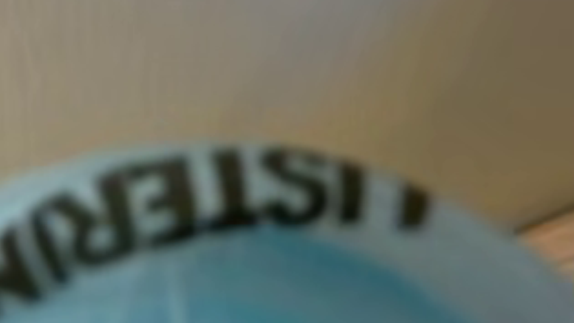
Query: Guess how far the point at column 41, row 8 is from the lens. [cm] Reply in plain English.
Result: Somewhere near 18.1 cm.
Query: quick q: the point at column 560, row 19 under 10 cm from the cam?
Result: no
Query: how far is the point at column 560, row 19 from the point at column 301, row 101 in real life
[cm] Reply in plain English.
Result: Just about 8.7 cm.
Query: Depth to the point at column 367, row 30, please. [cm] Reply in plain English.
Result: Estimated at 18.2 cm.
Query: hey which is further back, the point at column 243, row 11 or the point at column 301, row 101
Reply in plain English.
Result: The point at column 301, row 101, it's more distant.
Query: Tell me how far into the scene the point at column 70, row 44 sits, measured from the camera. [cm] Reply in plain English.
Result: Around 19.6 cm.
